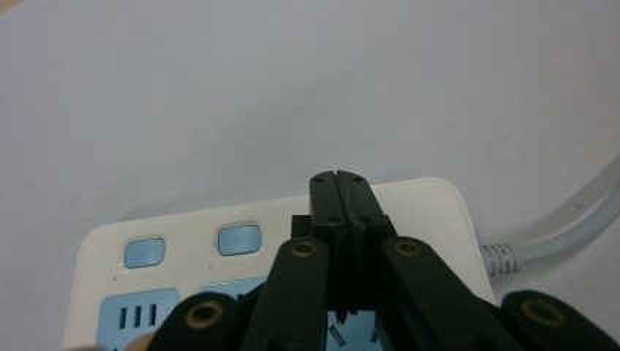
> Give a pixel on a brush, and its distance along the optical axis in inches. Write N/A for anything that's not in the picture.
N/A
> Length of the straight line joining the spot at pixel (65, 302) and the spot at pixel (73, 291) (inches)?
approximately 1.7 in
> Measure how far the spot at pixel (258, 72) and the power strip at (242, 253) are from each other. Use inches. Write N/A for anything that's not in the picture.
approximately 4.8 in
> How far is the spot at pixel (440, 34) from where the picture was taken (inches)?
approximately 7.7 in
